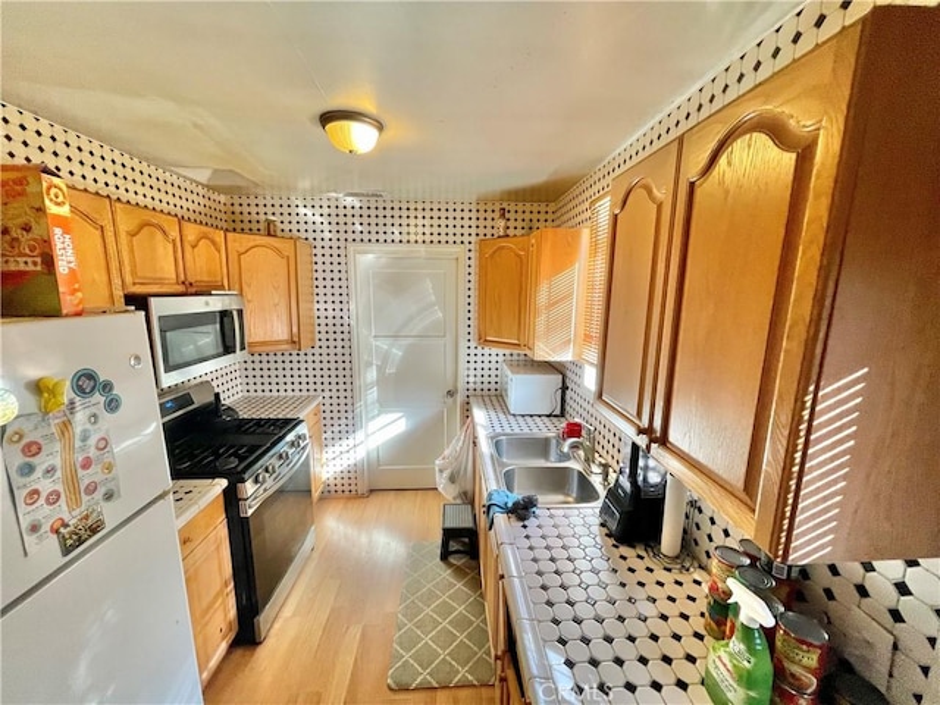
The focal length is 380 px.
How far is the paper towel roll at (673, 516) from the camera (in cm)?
122.6
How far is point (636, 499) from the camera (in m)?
1.30
